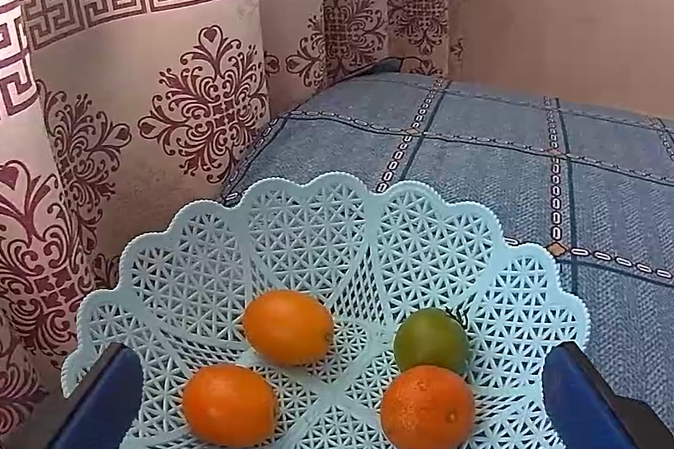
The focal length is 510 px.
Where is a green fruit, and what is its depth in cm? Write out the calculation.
Location: (432, 339)
Edge pixels: (394, 338), (467, 341)
Size in pixels = √((467 - 394)² + (341 - 338)²) = 73 px
True size ≈ 3.4 cm
Distance = focal length · true size / size in pixels = 510 · 3.4 / 73 = 23.8 cm
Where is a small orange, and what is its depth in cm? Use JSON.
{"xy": [428, 409], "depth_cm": 18.3}
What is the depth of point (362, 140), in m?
0.425
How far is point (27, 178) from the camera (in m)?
0.205
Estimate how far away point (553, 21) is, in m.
0.999
